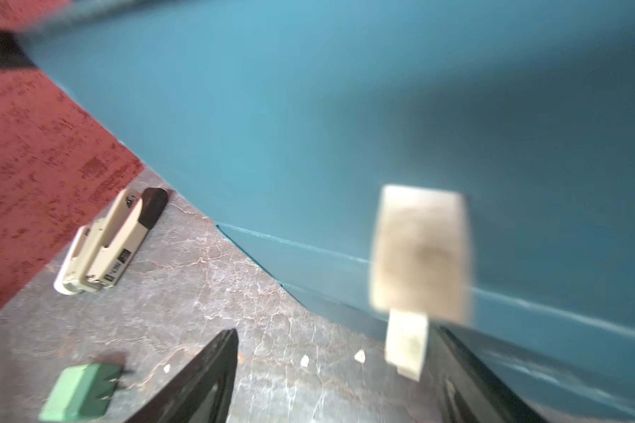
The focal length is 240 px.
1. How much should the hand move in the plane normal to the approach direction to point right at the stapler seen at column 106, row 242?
left: 0.315 m, then down: 0.101 m
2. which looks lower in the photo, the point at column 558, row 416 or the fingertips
the point at column 558, row 416
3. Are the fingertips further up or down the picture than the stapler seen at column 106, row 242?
down
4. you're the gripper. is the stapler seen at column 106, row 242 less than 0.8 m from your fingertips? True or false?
true
